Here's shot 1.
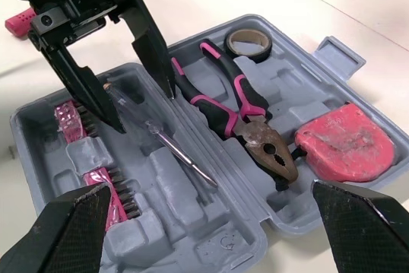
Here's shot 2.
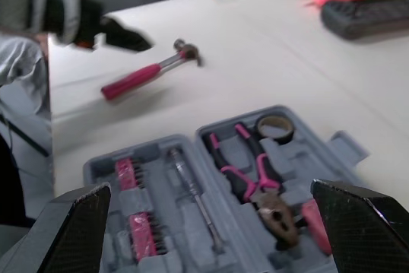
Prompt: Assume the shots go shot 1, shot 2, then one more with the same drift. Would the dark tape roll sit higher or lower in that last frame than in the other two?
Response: lower

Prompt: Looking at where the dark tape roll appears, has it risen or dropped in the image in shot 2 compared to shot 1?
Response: dropped

